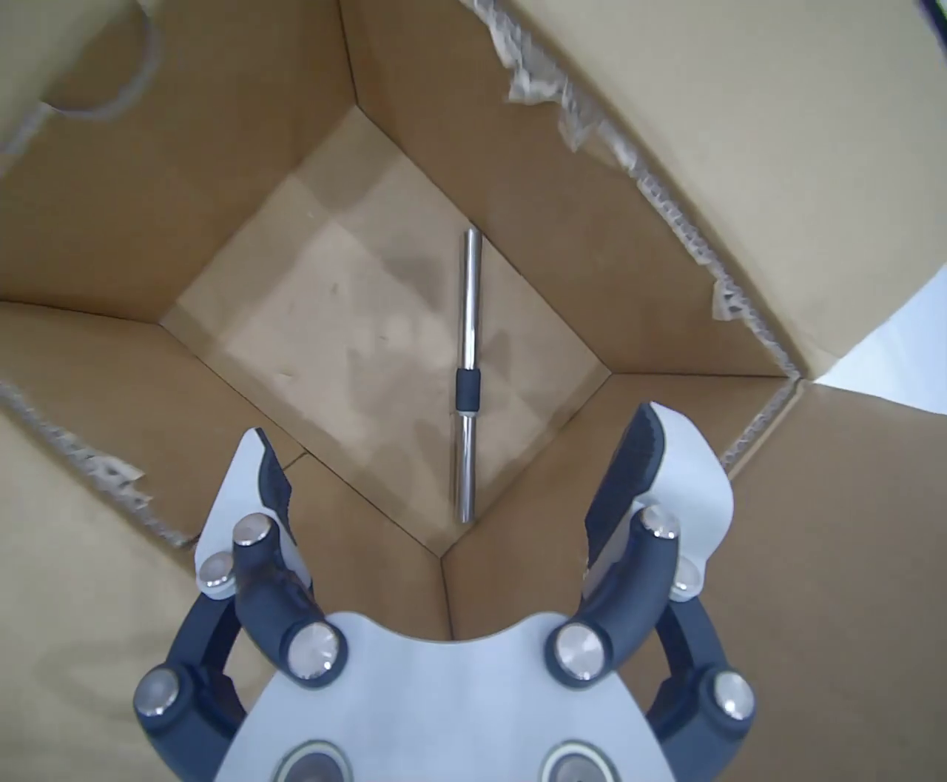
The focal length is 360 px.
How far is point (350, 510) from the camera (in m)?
0.25
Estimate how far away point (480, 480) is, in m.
0.29
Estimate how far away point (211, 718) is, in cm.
6.1
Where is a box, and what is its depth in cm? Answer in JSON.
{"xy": [701, 196], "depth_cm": 12.9}
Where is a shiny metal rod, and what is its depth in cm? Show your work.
Pixel: (468, 375)
Opposite edges: (466, 523), (469, 229)
Size in pixels = √((469 - 466)² + (523 - 229)²) = 294 px
Physical size ≈ 22.5 cm
Depth = focal length · physical size / size in pixels = 360 · 22.5 / 294 = 27.6 cm
